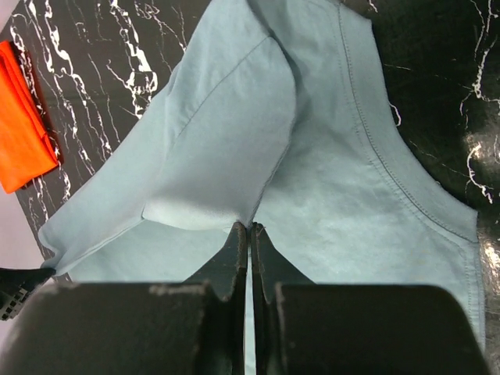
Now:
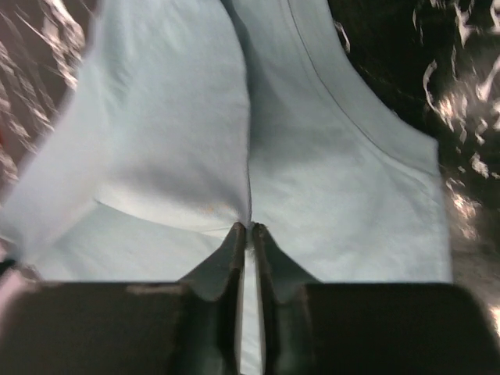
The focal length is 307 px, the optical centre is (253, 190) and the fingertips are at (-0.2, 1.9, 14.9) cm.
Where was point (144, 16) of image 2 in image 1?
[218, 65]
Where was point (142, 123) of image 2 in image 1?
[196, 151]
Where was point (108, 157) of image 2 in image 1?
[160, 177]
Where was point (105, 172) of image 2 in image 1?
[152, 190]
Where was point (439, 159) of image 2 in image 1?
[478, 228]
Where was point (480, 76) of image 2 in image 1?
out of view
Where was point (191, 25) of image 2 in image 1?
[258, 78]
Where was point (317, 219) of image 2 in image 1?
[356, 268]
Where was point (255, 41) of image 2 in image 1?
[316, 107]
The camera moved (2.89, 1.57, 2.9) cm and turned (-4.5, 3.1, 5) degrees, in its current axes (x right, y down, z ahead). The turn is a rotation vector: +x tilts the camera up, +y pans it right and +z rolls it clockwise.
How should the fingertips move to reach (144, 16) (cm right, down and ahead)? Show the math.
Same point in image 1: (218, 65)
Lens distortion: small
With the camera's turn undone = (218, 65) rotated by (4.5, -3.1, -5) degrees = (187, 39)
Parallax in x = 187 - 144 = 43 px
Pixels from centre = 187 - 253 = -66 px
Depth = (focal length * move right - pixels from centre * move ahead) / parallax = (307 * 2.89 - (-66) * 2.9) / 43 = (887.23 - (-191.4)) / 43 = 1078.63 / 43 = 25.1 cm
Right of the camera ≈ -9.0 cm
Down from the camera ≈ -14.4 cm
From the fingertips = (right, down, depth) - fingertips = (-9.0, -14.4, 25.1) - (-0.2, 1.9, 14.9) = (-8.8, -16.3, 10.2) cm
Would closing now pinch that exact spot? no
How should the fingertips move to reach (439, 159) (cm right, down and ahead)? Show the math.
Same point in image 1: (478, 228)
Lens distortion: small
With the camera's turn undone = (478, 228) rotated by (4.5, -3.1, -5) degrees = (454, 185)
Parallax in y = 185 - 159 = 26 px
Pixels from centre = 185 - 190 = -5 px
Depth = (focal length * move down - pixels from centre * move ahead) / parallax = (307 * 1.57 - (-5) * 2.9) / 26 = (481.99 - (-14.5)) / 26 = 496.49 / 26 = 19.1 cm
Right of the camera = (x - centre x) * depth / focal length = (439 - 253) * 19.1 / 307 = 11.6 cm
Down from the camera = (y - centre y) * depth / focal length = (159 - 190) * 19.1 / 307 = -1.9 cm
From the fingertips = (right, down, depth) - fingertips = (11.6, -1.9, 19.1) - (-0.2, 1.9, 14.9) = (11.8, -3.8, 4.2) cm
Would closing now pinch that exact spot? no
